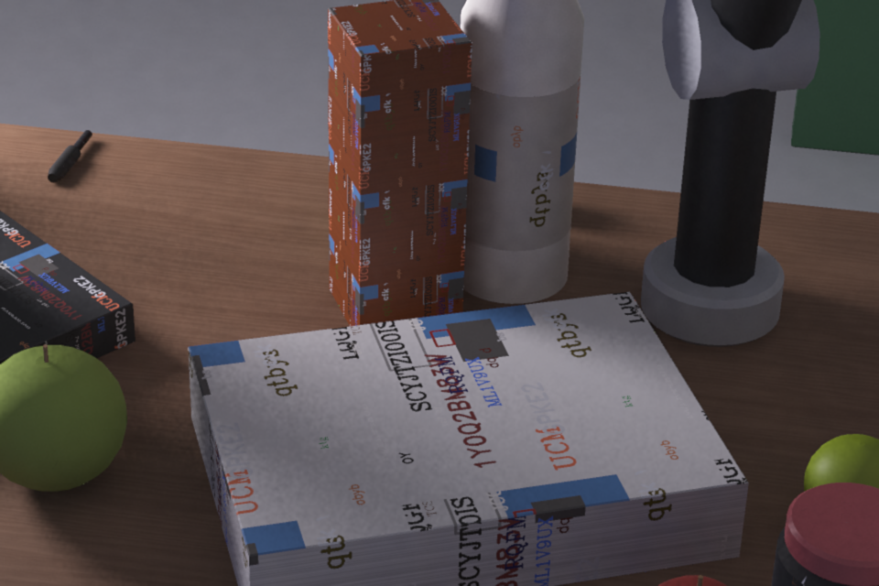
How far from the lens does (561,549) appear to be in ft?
3.710

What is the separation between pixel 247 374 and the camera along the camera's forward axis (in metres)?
1.213

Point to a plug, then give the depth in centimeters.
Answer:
(68, 158), 150.6 centimeters

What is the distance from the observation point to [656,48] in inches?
135.21

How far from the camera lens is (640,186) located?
305.3cm

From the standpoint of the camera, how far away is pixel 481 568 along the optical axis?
1.123 metres

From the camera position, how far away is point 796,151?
10.341 ft

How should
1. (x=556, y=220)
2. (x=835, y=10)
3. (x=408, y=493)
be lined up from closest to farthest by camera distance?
(x=408, y=493) → (x=556, y=220) → (x=835, y=10)

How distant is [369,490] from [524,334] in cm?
17.4

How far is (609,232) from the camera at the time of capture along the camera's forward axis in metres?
1.458

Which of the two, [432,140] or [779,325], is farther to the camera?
[779,325]

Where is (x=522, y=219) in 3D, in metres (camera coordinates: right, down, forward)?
(0.052, -0.047, 1.345)

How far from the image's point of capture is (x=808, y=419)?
1279 mm

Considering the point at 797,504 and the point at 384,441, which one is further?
the point at 384,441

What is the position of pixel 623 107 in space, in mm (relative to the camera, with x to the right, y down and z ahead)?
(282, -284, 3257)

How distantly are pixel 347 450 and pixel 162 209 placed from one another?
14.75 inches

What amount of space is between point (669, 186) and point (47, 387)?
1.981m

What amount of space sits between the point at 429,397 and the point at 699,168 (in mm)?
236
